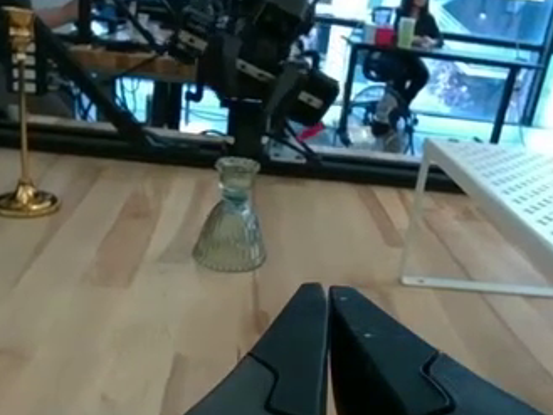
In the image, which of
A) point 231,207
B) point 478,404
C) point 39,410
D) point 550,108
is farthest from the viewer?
point 550,108

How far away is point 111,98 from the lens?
2.367 feet

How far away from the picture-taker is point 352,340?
0.082 meters

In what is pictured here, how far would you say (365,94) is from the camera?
12.374 feet

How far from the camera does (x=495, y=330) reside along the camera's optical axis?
44.8cm

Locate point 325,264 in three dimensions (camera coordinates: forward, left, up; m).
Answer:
(0.526, -0.047, -0.055)

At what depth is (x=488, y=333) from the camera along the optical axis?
0.444 metres

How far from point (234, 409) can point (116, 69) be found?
1811mm

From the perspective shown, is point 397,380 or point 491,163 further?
point 491,163

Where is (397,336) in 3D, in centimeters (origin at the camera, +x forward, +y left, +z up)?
(7.9, -1.8, -1.9)

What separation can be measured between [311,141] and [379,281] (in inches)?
15.11

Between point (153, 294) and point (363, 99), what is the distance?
3513mm

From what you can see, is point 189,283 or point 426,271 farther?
point 426,271

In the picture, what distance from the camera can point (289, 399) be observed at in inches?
2.45

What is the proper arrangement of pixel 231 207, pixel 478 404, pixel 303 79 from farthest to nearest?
1. pixel 303 79
2. pixel 231 207
3. pixel 478 404

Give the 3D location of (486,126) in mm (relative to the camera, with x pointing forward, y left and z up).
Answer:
(3855, -1496, 573)

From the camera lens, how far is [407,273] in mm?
527

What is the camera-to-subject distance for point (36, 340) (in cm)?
37.0

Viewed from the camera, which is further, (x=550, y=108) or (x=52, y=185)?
(x=550, y=108)

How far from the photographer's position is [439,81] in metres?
3.763

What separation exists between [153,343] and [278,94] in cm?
29.8

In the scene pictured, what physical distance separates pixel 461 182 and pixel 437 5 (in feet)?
11.884

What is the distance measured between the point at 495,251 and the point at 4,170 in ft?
1.913
